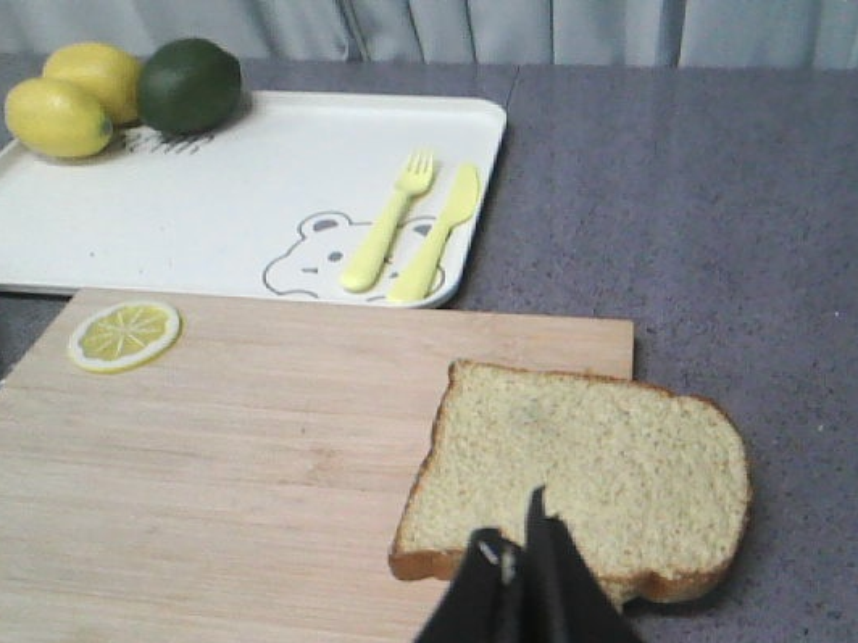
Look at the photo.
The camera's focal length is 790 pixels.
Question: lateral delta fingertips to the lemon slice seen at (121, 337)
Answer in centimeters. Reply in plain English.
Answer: Centering the tool tip on the lemon slice seen at (121, 337) calls for a sideways translation of 21.6 cm left.

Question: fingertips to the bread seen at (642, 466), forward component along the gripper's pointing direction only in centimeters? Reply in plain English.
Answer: Counting only the direction the gripper points, the bread seen at (642, 466) is ahead of the jaw tips by 20.9 cm.

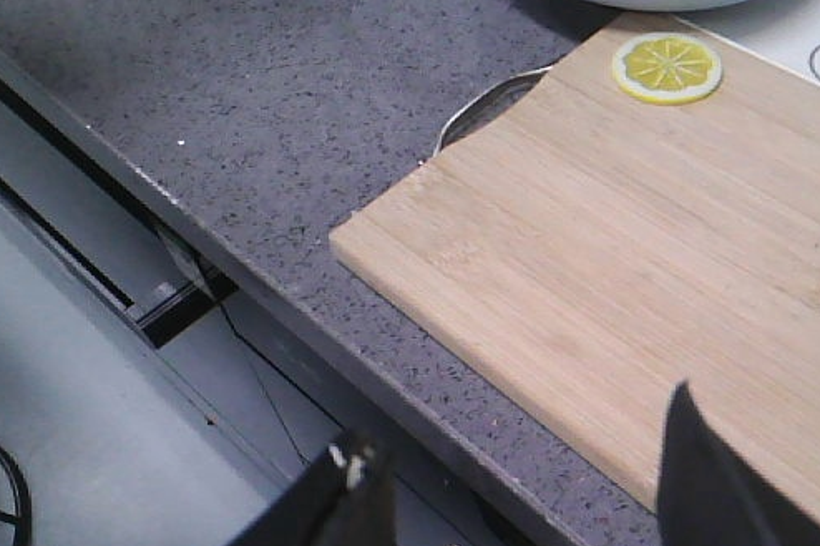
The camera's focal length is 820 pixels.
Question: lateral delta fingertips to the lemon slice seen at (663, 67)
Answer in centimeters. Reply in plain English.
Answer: Centering the tool tip on the lemon slice seen at (663, 67) calls for a sideways translation of 7.9 cm right.

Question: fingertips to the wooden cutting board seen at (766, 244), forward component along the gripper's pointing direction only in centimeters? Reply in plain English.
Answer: Counting only the direction the gripper points, the wooden cutting board seen at (766, 244) is ahead of the jaw tips by 24.7 cm.

